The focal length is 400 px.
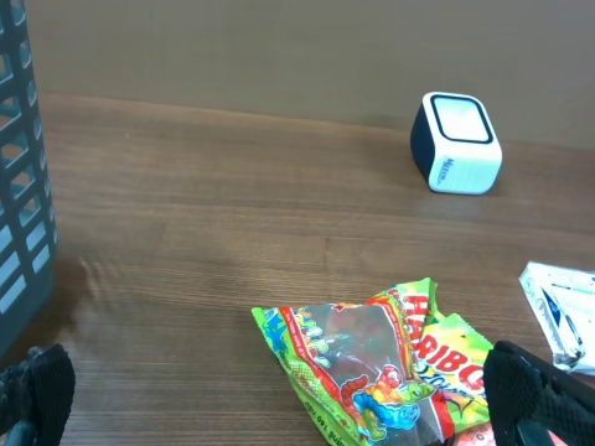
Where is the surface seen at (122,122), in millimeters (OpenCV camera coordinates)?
(-242, -140, 546)

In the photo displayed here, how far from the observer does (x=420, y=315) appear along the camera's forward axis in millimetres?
329

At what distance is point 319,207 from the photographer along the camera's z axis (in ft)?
1.506

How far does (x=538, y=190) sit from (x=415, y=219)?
219 millimetres

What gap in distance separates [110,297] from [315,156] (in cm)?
32.0

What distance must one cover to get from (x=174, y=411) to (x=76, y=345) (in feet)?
0.302

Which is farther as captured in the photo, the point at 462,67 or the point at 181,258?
the point at 462,67

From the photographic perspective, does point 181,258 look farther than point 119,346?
Yes

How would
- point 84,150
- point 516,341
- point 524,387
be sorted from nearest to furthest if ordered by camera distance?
1. point 524,387
2. point 516,341
3. point 84,150

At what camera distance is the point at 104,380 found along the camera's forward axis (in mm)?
271

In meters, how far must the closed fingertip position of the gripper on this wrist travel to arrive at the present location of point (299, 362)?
0.186

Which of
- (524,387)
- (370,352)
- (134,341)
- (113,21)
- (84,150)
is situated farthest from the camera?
(113,21)

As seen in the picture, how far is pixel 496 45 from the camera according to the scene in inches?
22.66

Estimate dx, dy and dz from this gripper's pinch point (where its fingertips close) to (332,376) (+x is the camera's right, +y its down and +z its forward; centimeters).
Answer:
(2.8, 6.5, 16.7)

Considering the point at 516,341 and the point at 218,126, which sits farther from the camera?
the point at 218,126

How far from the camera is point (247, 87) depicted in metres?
0.598

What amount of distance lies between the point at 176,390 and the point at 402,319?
17.1 cm

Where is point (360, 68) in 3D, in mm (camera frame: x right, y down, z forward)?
(91, -224, 588)

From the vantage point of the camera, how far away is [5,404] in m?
0.070

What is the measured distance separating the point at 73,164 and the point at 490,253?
479 millimetres

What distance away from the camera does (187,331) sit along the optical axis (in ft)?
1.022

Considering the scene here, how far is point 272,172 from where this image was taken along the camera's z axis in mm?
500

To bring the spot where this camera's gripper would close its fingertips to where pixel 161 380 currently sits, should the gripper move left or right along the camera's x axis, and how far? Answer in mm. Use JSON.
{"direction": "left", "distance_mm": 91}

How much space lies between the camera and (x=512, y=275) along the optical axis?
417 mm

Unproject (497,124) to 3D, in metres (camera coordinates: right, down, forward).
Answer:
(0.321, -0.158, 0.655)

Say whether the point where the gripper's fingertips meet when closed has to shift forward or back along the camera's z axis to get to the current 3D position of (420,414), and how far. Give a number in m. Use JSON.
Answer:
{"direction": "forward", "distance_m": 0.151}

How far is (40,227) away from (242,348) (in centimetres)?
16.9
